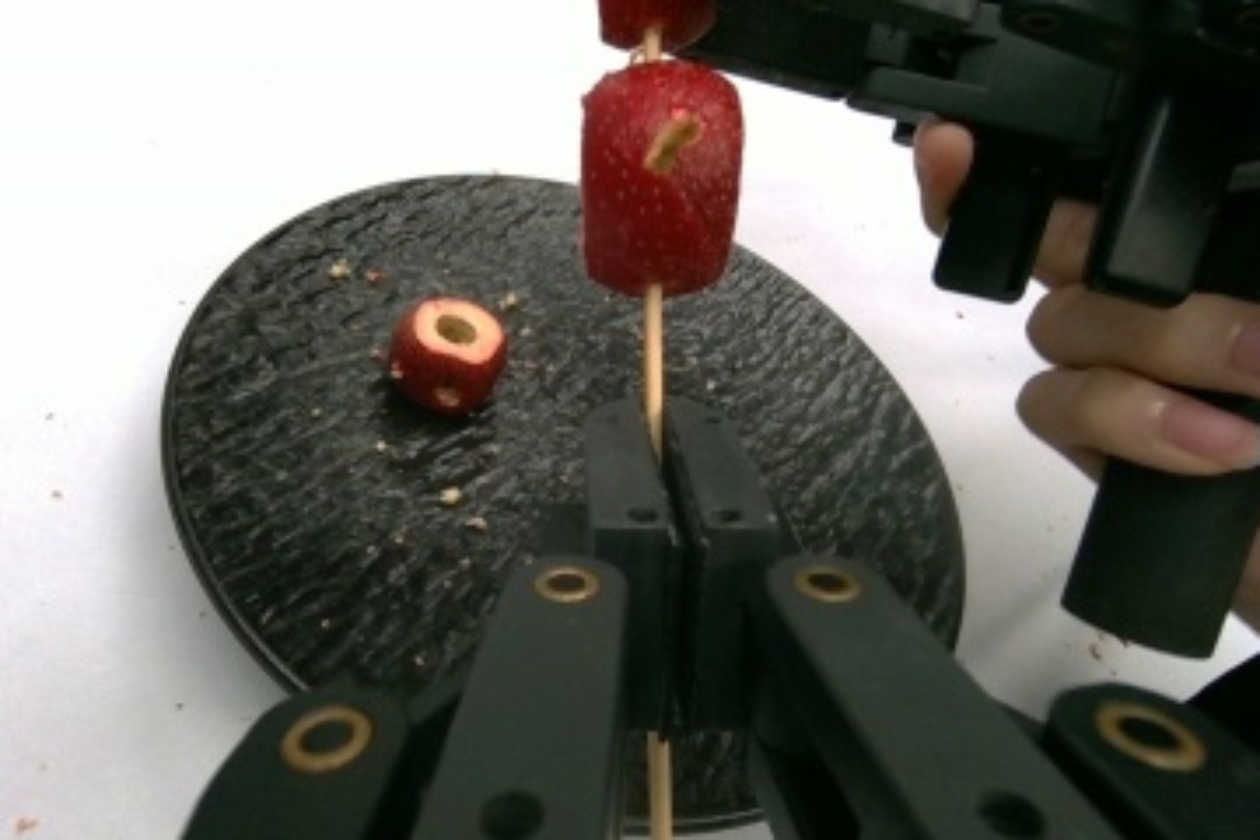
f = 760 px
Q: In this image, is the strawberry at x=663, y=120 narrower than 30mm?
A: Yep
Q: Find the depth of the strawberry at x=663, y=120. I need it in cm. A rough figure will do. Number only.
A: 8
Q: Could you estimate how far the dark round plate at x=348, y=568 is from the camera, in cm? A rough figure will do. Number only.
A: 16
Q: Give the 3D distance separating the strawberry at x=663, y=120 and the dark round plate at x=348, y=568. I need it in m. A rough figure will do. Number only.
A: 0.12
